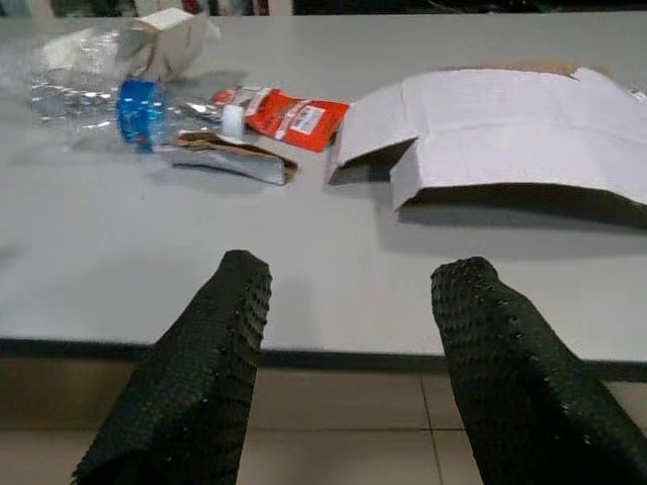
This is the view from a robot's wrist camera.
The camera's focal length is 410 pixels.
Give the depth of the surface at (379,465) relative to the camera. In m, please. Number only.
0.806
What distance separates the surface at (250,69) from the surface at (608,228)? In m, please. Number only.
0.415
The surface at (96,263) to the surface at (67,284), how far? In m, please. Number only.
0.018
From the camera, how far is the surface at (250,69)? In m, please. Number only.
0.497
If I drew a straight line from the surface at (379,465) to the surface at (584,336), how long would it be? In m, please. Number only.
0.747
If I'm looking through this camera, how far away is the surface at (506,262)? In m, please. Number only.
0.222
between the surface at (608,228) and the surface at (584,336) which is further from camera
surface at (608,228)
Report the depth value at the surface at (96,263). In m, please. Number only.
0.229
